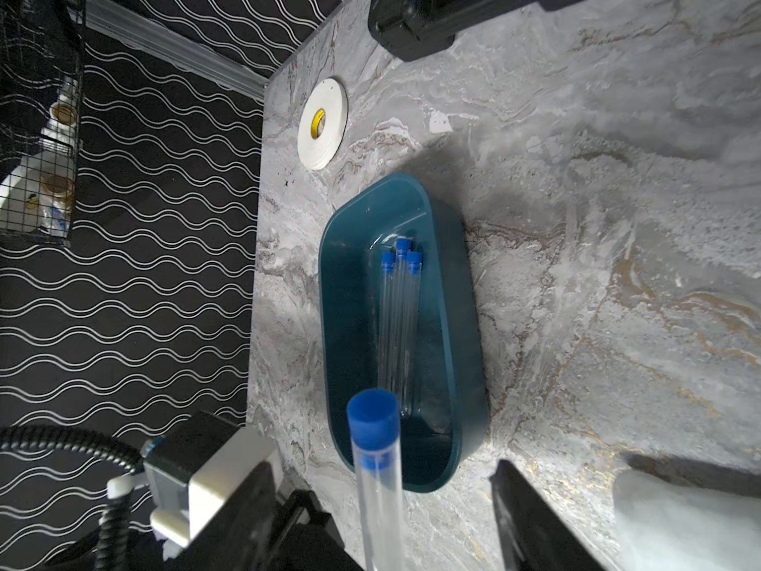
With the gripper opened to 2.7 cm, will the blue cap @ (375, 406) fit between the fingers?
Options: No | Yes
Yes
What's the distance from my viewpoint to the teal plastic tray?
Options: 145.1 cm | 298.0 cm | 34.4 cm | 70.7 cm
34.4 cm
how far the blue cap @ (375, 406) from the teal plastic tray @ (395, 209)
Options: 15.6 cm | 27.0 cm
27.0 cm
